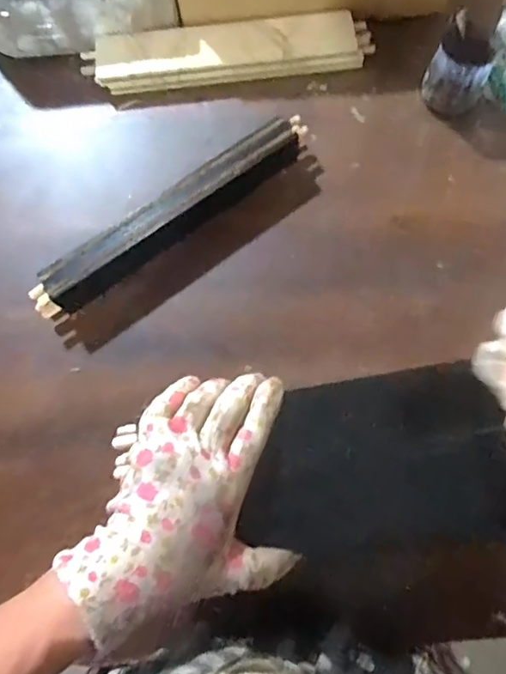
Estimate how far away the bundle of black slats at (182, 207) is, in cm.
53.0
